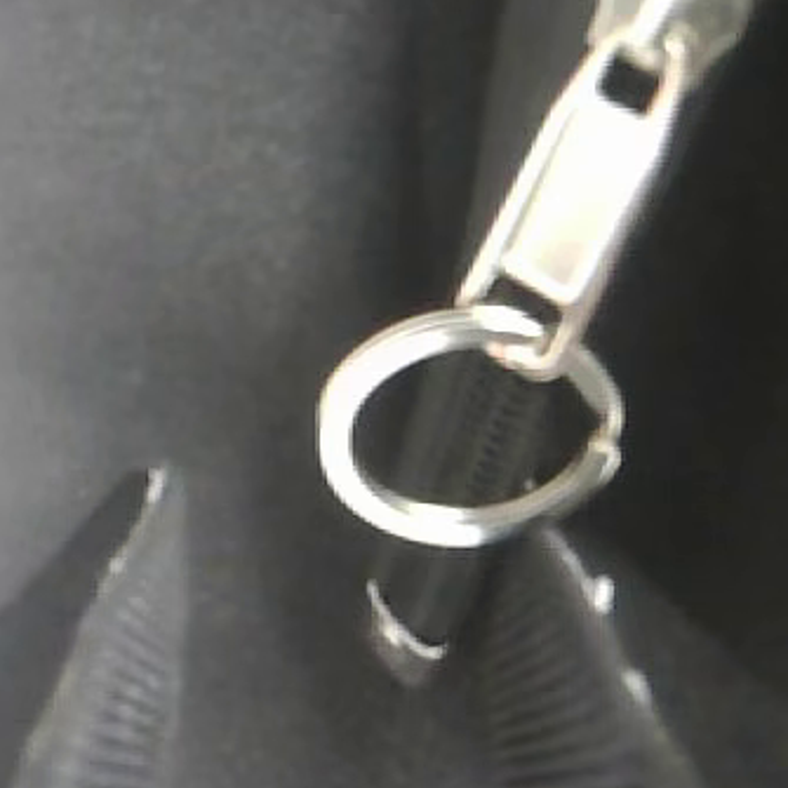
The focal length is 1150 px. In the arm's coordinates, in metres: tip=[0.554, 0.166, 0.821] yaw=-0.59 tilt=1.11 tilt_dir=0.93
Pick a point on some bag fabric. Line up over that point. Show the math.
Bag fabric: pixel (107, 137)
Where the gripper would land: (343, 556)
Offset right in the picture ≈ -0.028 m
Offset up in the picture ≈ 0.029 m
Picture right, in the arm's axes = (cos(yaw), sin(yaw)) = (cos(-0.59), sin(-0.59)) = (0.831, -0.556)
Picture up, in the arm's axes = (-sin(yaw), cos(yaw)) = (0.556, 0.831)
Move = offset right · picture right + offset up · picture up = -0.028 · (0.831, -0.556) + 0.029 · (0.556, 0.831) = (-0.007, 0.040) m
Target = tip + move = (0.554, 0.166) + (-0.007, 0.040) = (0.547, 0.206) m
Distance to move = √((-0.007)² + 0.040²) = 0.041 m
Lined up before the move (within 0.02 m)? 0.041 ≥ 0.02, so no
